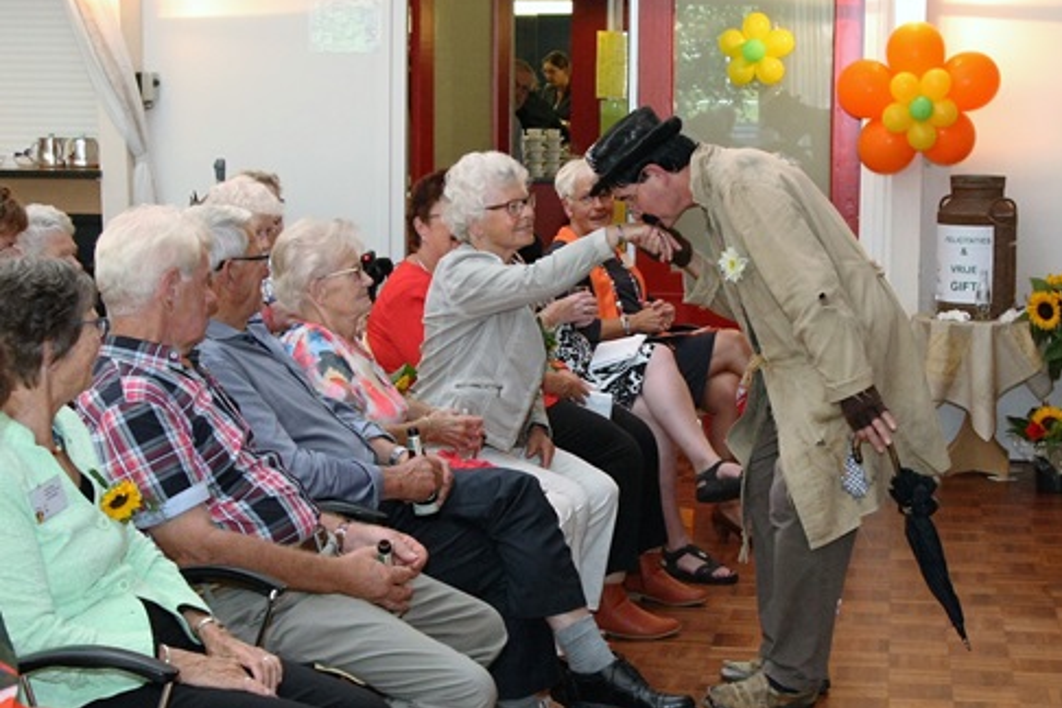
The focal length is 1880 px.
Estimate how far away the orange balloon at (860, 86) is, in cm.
818.0
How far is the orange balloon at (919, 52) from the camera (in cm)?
807.0
